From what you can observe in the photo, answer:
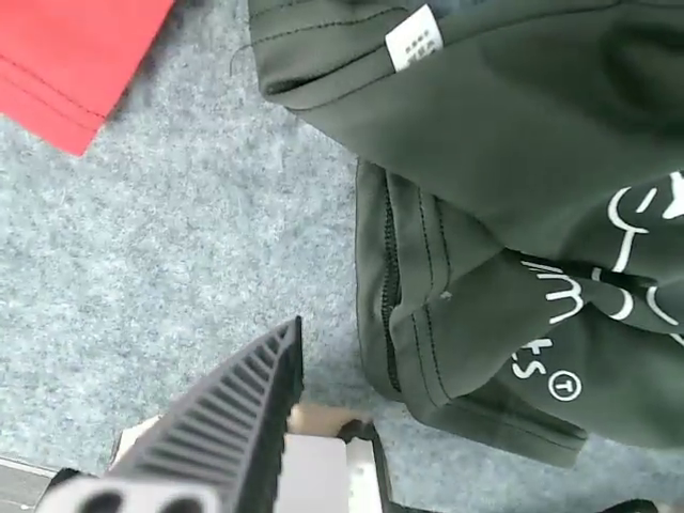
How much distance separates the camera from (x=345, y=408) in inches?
8.84

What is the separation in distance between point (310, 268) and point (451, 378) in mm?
67

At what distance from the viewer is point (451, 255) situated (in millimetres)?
171

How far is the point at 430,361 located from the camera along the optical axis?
183 millimetres

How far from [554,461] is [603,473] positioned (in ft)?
0.190

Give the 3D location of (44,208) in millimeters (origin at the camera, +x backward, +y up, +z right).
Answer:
(-173, 18, -105)

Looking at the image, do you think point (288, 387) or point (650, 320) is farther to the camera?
point (650, 320)

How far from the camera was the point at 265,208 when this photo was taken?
0.577ft

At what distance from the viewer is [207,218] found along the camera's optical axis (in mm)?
177

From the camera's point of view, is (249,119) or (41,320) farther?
(41,320)

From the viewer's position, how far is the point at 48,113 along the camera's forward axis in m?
0.137

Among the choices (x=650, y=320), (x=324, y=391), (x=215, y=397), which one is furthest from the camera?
(x=324, y=391)

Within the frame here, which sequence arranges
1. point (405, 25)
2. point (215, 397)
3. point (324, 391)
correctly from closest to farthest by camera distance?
point (215, 397)
point (405, 25)
point (324, 391)

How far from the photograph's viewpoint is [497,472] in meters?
0.254

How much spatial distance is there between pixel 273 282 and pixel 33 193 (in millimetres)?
90

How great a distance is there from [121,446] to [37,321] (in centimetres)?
7.3

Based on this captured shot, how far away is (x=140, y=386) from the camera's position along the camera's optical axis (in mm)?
212

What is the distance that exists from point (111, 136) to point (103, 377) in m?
0.108

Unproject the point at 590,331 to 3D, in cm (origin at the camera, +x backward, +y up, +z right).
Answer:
(-18.6, -2.8, 9.6)

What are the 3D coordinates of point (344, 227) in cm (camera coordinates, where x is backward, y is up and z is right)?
(-18.1, 1.2, 0.2)

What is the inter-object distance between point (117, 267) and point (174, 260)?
22mm

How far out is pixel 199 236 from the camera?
180 millimetres
